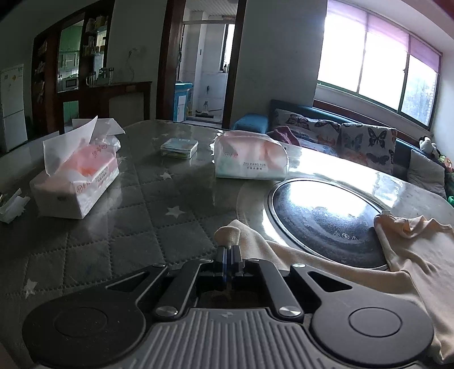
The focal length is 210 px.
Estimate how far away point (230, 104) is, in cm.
191.9
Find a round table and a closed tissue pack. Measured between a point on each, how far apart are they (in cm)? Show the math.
Round table: at (176, 182), depth ≈ 32.4 cm
Closed tissue pack: at (251, 156), depth ≈ 33.1 cm
Gap across the image ≈ 12.5 cm
Depth gap = 33.1 - 32.4 = 0.7 cm
Straight-line distance = sqrt(gap across the image^2 + depth gap^2) = sqrt(12.5^2 + 0.7^2) = 12.5 cm
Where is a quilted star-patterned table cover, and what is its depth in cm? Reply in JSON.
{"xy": [159, 227], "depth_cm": 23.2}
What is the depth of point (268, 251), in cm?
19.2
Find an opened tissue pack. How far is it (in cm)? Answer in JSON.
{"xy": [78, 182], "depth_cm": 19.6}
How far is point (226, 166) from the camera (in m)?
0.331
